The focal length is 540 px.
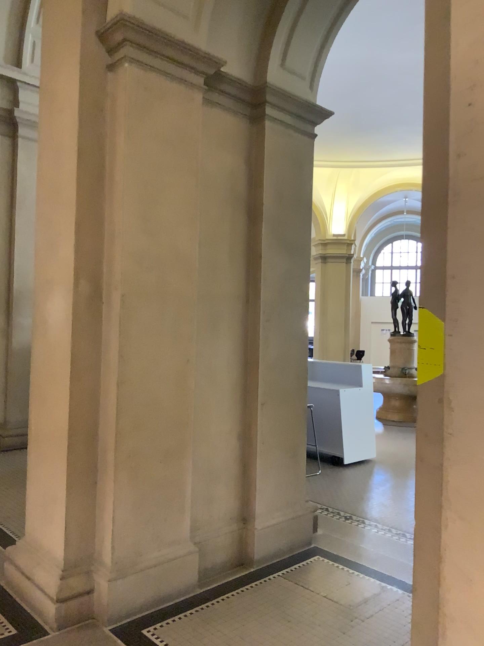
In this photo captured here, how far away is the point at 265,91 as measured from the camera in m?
3.70

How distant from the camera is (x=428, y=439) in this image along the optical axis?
1423 mm

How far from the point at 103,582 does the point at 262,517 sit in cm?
121

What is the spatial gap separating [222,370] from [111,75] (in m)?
1.88

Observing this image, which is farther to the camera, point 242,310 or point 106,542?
point 242,310

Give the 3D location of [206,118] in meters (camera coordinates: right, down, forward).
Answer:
(-0.22, -1.26, 3.43)

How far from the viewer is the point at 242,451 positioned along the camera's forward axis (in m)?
3.67

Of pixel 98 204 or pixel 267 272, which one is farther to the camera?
pixel 267 272

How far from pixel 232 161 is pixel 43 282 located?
58.8 inches

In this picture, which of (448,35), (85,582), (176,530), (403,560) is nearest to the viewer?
(448,35)

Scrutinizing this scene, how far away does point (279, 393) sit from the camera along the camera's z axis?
3.79 metres

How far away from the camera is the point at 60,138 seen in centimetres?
311

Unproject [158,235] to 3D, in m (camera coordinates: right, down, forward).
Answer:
(-0.47, -0.46, 3.05)

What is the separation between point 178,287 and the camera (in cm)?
319

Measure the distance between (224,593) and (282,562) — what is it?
556mm

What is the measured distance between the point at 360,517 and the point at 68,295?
303 centimetres

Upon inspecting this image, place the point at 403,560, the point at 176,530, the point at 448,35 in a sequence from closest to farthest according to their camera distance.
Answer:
1. the point at 448,35
2. the point at 176,530
3. the point at 403,560

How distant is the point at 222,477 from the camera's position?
354 cm

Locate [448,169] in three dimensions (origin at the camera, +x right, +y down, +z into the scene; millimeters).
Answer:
(547, -386, 1414)

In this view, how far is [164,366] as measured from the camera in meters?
3.09

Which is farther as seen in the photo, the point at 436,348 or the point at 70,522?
the point at 70,522

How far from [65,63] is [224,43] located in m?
1.03

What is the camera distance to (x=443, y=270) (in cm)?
157
